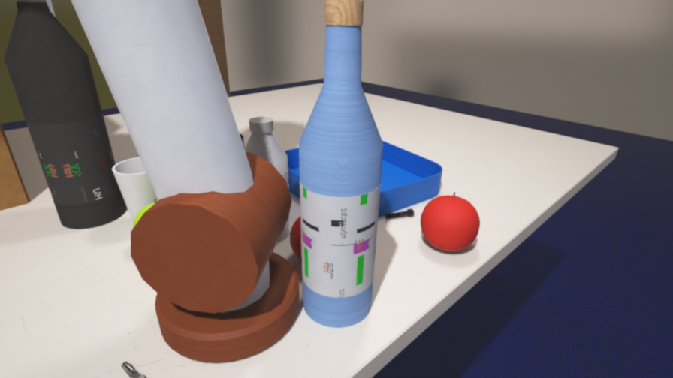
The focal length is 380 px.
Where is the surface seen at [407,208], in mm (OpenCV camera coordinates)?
(116, 33, 621)

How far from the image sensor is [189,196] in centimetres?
30.1

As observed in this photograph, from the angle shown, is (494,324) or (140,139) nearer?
(140,139)

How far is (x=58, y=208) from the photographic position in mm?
540

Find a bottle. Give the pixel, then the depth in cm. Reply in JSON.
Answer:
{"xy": [339, 181], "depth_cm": 31.7}

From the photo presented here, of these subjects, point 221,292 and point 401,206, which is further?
point 401,206

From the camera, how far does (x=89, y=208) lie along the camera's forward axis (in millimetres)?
540

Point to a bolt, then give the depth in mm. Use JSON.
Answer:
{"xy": [401, 214], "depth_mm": 587}

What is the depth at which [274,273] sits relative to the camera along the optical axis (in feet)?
1.35

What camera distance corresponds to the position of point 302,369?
34.3 centimetres

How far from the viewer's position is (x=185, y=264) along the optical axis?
1.030ft

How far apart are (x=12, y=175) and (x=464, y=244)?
68.1cm

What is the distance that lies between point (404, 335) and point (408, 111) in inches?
36.24

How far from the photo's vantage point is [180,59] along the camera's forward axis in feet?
0.90

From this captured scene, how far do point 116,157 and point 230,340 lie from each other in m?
0.63

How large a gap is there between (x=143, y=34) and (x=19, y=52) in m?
0.31

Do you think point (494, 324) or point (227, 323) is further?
point (494, 324)

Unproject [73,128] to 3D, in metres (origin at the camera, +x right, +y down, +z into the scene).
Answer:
(-0.342, -0.079, 0.494)

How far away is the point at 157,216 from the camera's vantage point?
0.30m
